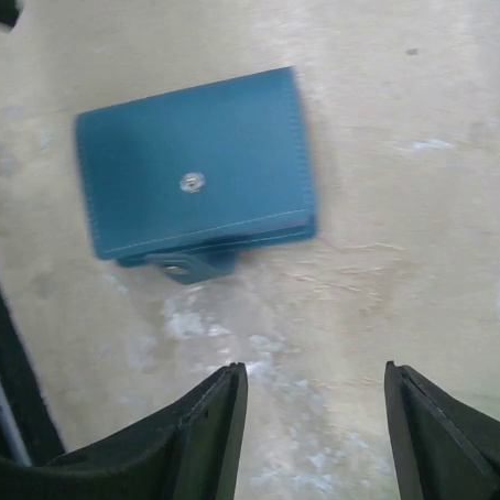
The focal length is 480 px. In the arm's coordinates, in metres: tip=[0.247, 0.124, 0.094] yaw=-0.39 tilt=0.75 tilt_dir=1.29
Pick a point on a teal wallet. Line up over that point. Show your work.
Teal wallet: at (195, 162)
Spot straight below the gripper: (333, 345)
Offset right in the picture ≈ -0.059 m
Offset up in the picture ≈ 0.085 m
Picture right, in the arm's axes = (cos(yaw), sin(yaw)) = (cos(-0.39), sin(-0.39)) = (0.925, -0.380)
Picture up, in the arm's axes = (-sin(yaw), cos(yaw)) = (0.380, 0.925)
Move = offset right × picture right + offset up × picture up = -0.059 × (0.925, -0.380) + 0.085 × (0.380, 0.925) = (-0.022, 0.101) m
New position = tip + move = (0.247, 0.124) + (-0.022, 0.101) = (0.225, 0.225) m
Distance to move = √((-0.022)² + 0.101²) = 0.103 m
Lined up before moving (within 0.02 m)? 0.103 ≥ 0.02, so no
